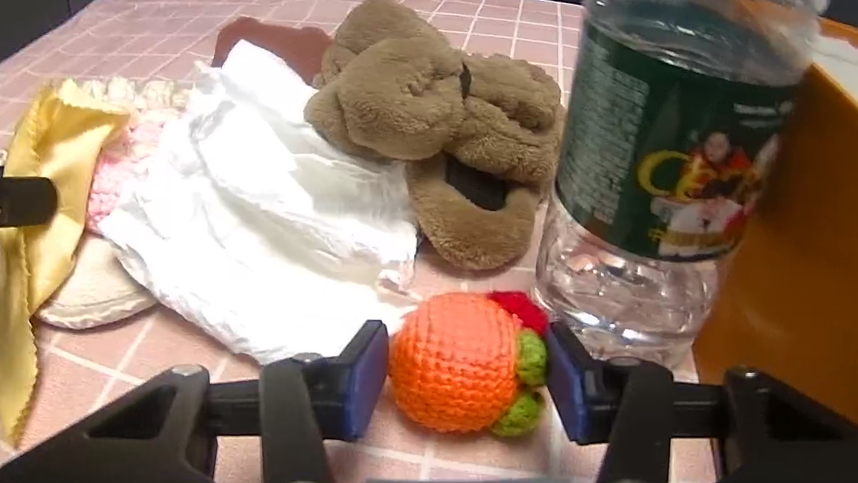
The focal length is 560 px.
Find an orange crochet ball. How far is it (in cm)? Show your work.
Pixel: (453, 354)
Endpoints: (451, 431), (456, 293)
Size in the image = sqrt((456 - 451)^2 + (431 - 293)^2) = 138 px
Physical size ≈ 4.0 cm
Distance = focal length * physical size / size in the image = 560 * 4.0 / 138 = 16.2 cm
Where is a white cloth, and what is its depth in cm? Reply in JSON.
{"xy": [276, 240], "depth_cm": 18.0}
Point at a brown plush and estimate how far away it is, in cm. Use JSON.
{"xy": [474, 122], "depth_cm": 20.9}
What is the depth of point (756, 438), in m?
0.07
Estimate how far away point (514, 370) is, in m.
0.15
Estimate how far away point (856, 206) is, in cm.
10.2
